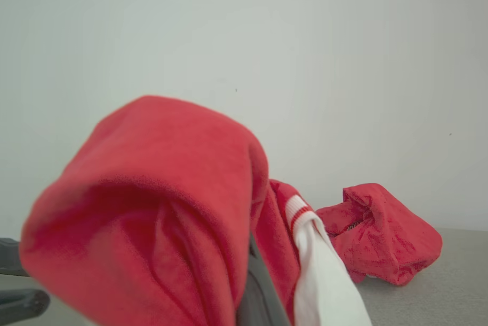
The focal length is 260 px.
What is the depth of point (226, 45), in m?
0.579
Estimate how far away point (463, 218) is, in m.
0.728
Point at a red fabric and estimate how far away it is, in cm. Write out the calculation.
Pixel: (390, 246)
Opposite edges: (343, 191), (412, 277)
Apparent size = sqrt((412 - 343)^2 + (277 - 191)^2) = 110 px
Real size: about 14.7 cm
Depth = focal length * real size / apparent size = 260 * 14.7 / 110 = 34.7 cm
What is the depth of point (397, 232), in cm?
33.8
